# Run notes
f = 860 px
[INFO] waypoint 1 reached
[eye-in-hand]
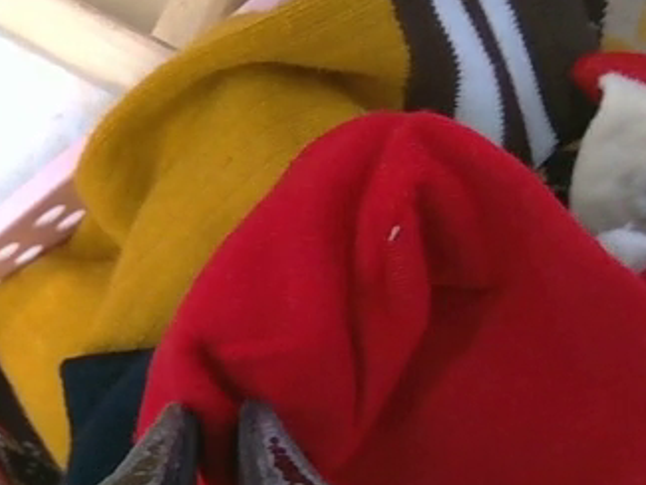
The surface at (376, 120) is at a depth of 0.147 m.
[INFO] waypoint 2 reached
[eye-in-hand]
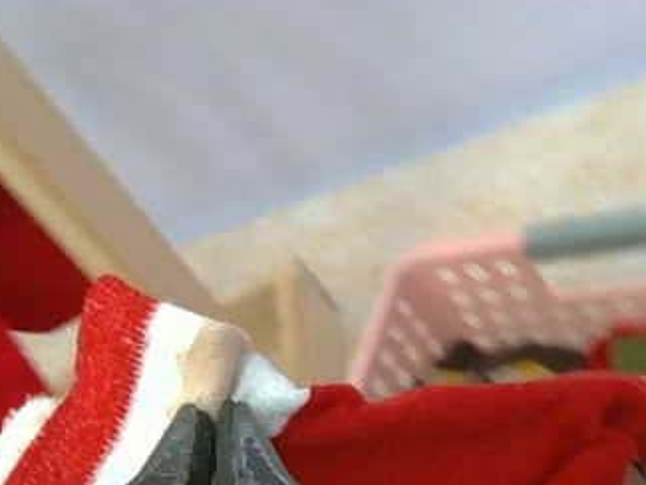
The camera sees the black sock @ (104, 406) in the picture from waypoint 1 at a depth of 0.175 m.
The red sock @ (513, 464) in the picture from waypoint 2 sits 0.188 m from the camera.
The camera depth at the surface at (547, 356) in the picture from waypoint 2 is 0.412 m.
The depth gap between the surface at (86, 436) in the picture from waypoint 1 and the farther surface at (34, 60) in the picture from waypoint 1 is 0.100 m.
